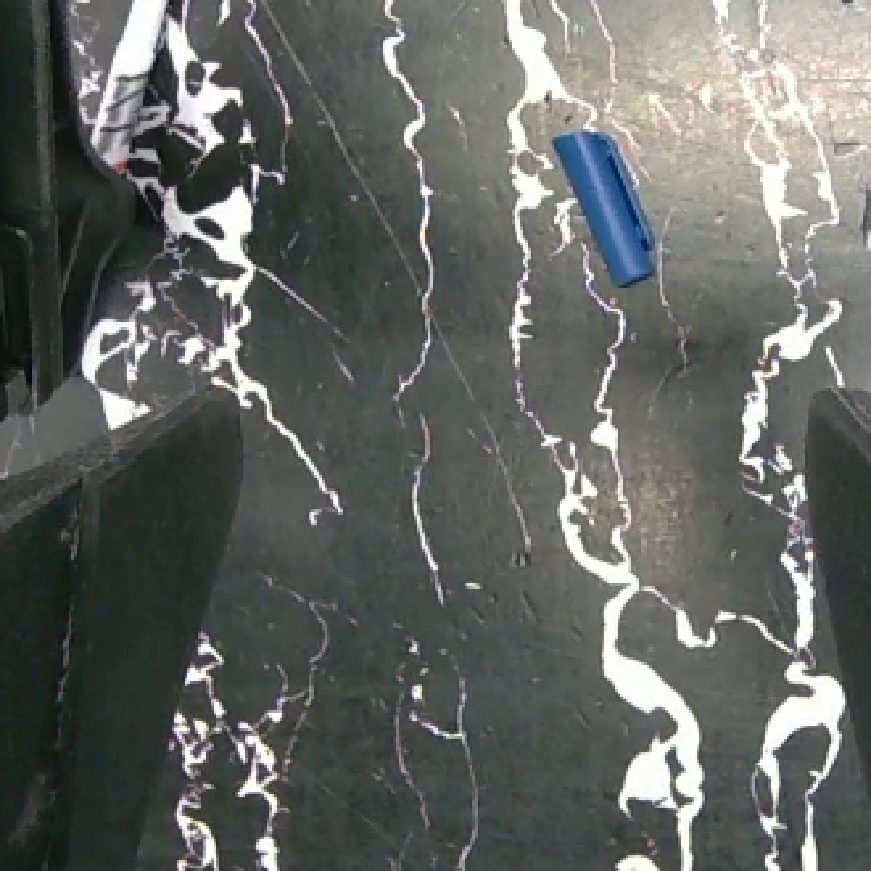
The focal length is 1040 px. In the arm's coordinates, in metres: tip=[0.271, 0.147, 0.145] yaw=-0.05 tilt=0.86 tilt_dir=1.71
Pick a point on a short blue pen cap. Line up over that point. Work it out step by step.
Short blue pen cap: pixel (600, 207)
Going straight down, the gripper lands at: (635, 331)
Error right in the picture ≈ -0.009 m
Error up in the picture ≈ 0.033 m
Picture right, in the arm's axes = (cos(yaw), sin(yaw)) = (cos(-0.05), sin(-0.05)) = (0.999, -0.050)
Picture up, in the arm's axes = (-sin(yaw), cos(yaw)) = (0.050, 0.999)
Move = error right * picture right + error up * picture up = -0.009 * (0.999, -0.050) + 0.033 * (0.050, 0.999) = (-0.007, 0.033) m
Goal = tip + move = (0.271, 0.147) + (-0.007, 0.033) = (0.264, 0.180) m
Distance to move = sqrt((-0.007)^2 + 0.033^2) = 0.034 m
Lined up before the move (within 0.02 m)? 0.034 >= 0.02, so no
